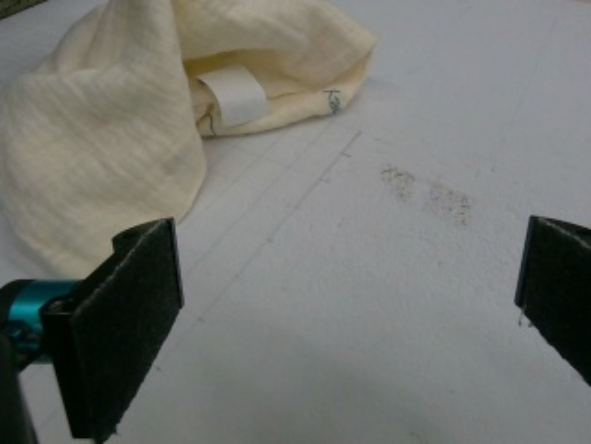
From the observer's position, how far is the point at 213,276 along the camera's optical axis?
0.578 feet

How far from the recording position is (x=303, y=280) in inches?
6.76

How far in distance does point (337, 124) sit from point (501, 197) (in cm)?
10.2

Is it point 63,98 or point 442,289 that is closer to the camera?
point 442,289

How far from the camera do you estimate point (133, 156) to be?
0.637 ft

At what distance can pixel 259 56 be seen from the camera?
0.235 m

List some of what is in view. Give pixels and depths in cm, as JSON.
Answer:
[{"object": "small white tag", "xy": [231, 97], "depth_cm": 23.0}]

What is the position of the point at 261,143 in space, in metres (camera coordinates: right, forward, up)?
(-0.020, 0.238, 0.046)

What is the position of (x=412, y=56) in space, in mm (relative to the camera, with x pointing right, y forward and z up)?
(87, 295, 123)

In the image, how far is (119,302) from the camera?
0.240 ft

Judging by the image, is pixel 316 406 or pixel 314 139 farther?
pixel 314 139

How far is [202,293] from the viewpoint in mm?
171

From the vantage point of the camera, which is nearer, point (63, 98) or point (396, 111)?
point (63, 98)

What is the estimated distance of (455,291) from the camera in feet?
0.533

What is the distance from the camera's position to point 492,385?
0.137 metres

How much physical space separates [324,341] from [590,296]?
0.096 metres

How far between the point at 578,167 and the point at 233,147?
0.188m
